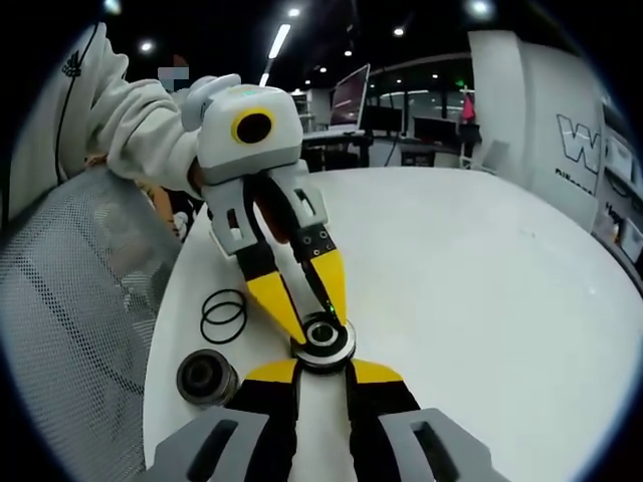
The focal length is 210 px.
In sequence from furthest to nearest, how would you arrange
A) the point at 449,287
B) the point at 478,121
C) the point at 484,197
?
the point at 478,121 > the point at 484,197 > the point at 449,287

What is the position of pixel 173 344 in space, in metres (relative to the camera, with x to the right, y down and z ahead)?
(-0.127, 0.077, 0.134)

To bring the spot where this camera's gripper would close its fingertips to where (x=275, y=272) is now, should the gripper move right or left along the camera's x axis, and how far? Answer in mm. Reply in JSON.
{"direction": "left", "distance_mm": 33}

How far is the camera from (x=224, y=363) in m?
0.110

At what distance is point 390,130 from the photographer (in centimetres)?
222.3

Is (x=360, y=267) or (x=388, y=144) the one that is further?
(x=388, y=144)

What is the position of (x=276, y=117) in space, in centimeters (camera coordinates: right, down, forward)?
(-3.0, -8.8, 11.4)

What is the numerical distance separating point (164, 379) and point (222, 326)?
2.79 inches

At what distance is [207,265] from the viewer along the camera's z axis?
0.741 feet

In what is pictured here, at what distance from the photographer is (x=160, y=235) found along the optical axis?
0.253m

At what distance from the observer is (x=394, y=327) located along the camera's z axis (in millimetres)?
151

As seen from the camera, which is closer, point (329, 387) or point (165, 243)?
point (329, 387)

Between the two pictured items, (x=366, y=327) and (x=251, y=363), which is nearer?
(x=251, y=363)

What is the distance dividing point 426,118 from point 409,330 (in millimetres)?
3492

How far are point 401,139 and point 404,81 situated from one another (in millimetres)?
2259

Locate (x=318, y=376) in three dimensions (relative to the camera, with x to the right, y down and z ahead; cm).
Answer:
(-0.3, 7.9, 12.1)

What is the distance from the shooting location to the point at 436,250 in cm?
23.4

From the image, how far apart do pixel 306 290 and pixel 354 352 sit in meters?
0.075

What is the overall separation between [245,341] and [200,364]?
4.4cm

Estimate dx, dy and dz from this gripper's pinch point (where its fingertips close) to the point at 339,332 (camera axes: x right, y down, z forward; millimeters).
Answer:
(5, -12, 1)

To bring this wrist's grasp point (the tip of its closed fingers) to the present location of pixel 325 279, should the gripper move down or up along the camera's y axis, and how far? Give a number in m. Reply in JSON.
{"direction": "up", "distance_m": 0.046}

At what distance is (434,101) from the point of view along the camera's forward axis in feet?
8.393

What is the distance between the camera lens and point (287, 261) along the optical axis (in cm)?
22.6

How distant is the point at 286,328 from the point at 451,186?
0.572 metres

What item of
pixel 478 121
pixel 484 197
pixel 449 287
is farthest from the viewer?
pixel 478 121

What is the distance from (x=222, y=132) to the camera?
10.3 centimetres

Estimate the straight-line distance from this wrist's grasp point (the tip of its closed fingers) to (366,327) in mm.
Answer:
39
